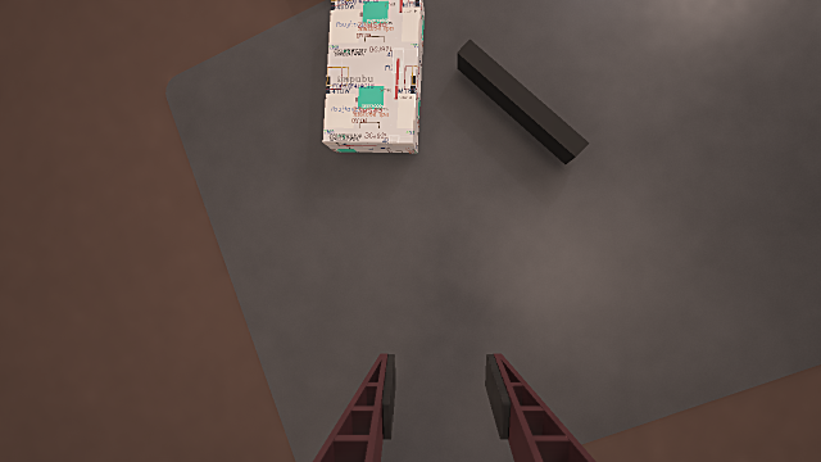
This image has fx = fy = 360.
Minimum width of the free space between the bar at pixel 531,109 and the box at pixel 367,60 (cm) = 2.7 cm
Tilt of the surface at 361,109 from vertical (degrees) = 90 deg
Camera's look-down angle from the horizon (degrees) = 82 deg
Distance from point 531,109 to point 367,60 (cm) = 12.1 cm
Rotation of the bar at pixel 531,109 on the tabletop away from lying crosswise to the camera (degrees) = 44 deg
